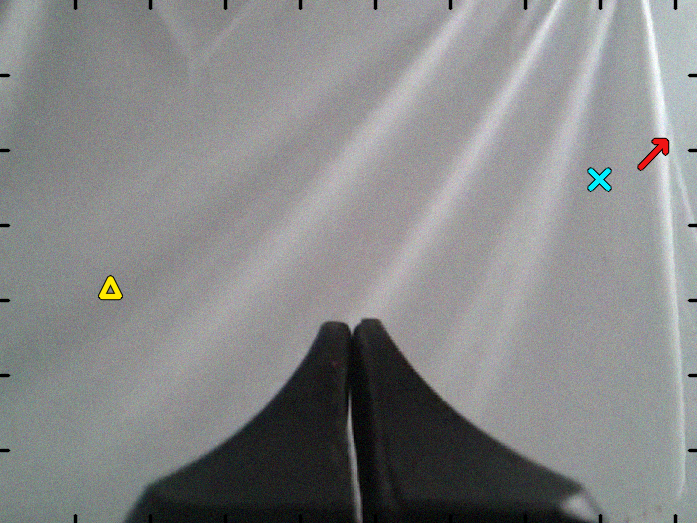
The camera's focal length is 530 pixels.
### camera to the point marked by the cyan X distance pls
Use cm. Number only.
68.8

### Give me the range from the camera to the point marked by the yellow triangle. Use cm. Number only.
64.3

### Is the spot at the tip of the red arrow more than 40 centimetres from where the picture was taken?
yes

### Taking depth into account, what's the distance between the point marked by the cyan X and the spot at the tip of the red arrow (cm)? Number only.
11.9

